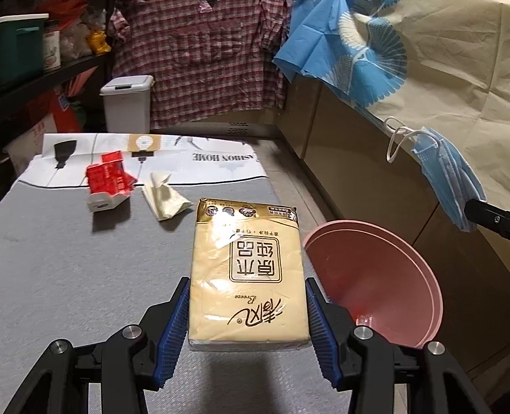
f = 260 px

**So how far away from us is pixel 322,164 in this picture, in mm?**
860 mm or so.

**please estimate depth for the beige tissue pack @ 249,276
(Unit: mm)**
The depth is 106 mm.

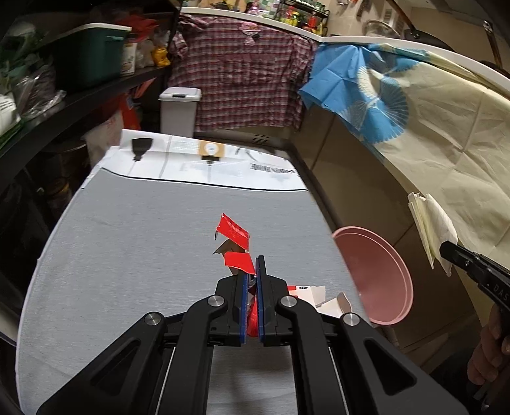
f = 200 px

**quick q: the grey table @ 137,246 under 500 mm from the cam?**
Yes.

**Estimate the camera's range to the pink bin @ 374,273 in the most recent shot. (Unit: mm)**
About 459 mm.

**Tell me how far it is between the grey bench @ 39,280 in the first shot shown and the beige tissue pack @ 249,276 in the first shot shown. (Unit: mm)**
Roughly 253 mm in a straight line.

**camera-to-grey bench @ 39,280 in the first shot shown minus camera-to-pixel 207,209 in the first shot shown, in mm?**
Around 75 mm deeper.

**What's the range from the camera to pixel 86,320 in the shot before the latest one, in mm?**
That's 186 mm.

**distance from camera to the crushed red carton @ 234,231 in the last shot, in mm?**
The crushed red carton @ 234,231 in the last shot sits about 135 mm away.

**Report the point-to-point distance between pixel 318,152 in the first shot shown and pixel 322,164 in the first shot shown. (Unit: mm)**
Roughly 55 mm.

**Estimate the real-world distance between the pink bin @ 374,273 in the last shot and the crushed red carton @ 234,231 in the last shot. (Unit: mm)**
The distance is about 494 mm.

